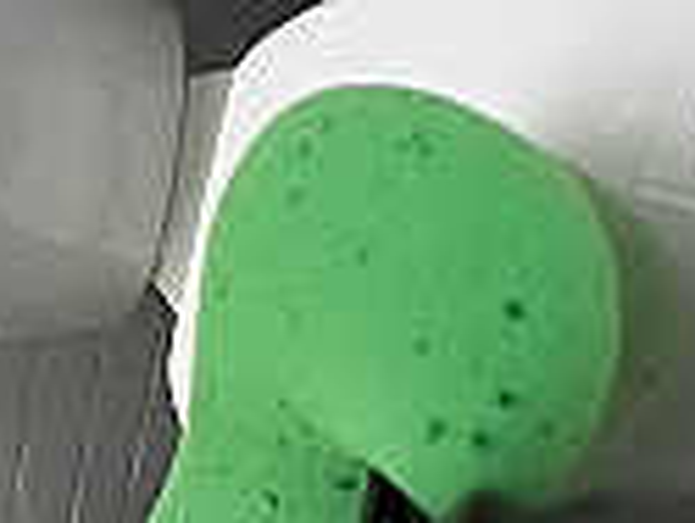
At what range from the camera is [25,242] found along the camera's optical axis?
389 millimetres

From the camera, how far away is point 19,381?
590 mm

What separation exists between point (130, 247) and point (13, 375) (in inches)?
11.68

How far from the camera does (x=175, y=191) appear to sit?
45.5cm

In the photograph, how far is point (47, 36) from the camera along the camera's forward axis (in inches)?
14.46

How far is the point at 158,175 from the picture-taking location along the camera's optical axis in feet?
1.426

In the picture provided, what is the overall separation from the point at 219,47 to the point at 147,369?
46.1 centimetres

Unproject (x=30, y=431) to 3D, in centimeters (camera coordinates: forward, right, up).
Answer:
(61.9, -41.6, -22.3)

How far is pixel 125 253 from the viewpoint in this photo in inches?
17.48

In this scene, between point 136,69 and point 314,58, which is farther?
point 136,69

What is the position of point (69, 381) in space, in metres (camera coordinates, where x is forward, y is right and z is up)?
(0.632, -0.371, -0.160)

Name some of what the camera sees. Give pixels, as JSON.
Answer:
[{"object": "sponge", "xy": [408, 292]}]

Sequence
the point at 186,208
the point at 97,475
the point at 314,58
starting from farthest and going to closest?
1. the point at 97,475
2. the point at 186,208
3. the point at 314,58

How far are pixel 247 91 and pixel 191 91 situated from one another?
142 millimetres

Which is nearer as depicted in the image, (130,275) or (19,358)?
(130,275)

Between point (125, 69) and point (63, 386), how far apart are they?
1.446ft

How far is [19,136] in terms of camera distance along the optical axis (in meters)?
0.364

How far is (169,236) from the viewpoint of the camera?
0.464 metres
